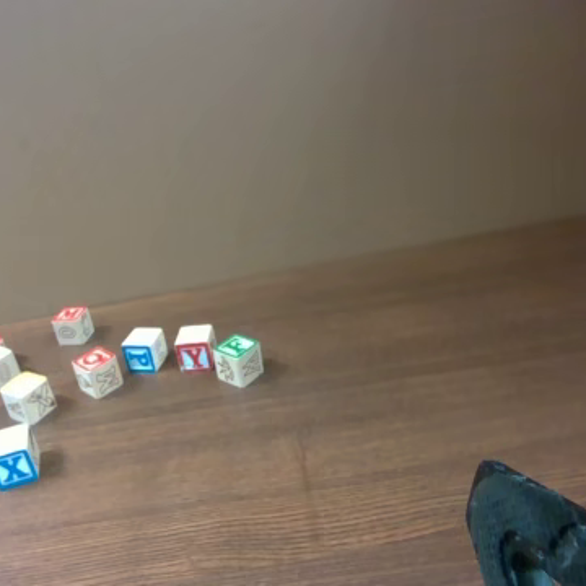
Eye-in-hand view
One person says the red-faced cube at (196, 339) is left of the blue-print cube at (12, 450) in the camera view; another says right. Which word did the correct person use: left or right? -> Right
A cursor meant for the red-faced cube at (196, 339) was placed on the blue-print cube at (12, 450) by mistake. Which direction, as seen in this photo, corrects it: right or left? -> Right
